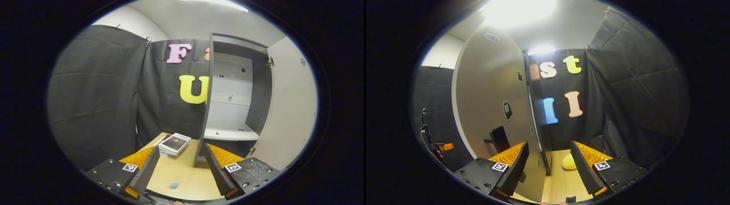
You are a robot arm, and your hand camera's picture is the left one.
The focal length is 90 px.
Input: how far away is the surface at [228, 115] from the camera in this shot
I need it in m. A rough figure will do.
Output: 0.67 m from the camera.
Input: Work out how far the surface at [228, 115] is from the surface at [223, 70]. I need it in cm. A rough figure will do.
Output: approx 42 cm
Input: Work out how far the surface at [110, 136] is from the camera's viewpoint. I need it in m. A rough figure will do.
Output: It's 0.69 m away.
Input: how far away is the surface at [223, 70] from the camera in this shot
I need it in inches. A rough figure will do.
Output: Depth: 25 in.
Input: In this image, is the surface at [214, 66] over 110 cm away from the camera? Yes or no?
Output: No.
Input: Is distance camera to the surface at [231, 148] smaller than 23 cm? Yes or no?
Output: No.
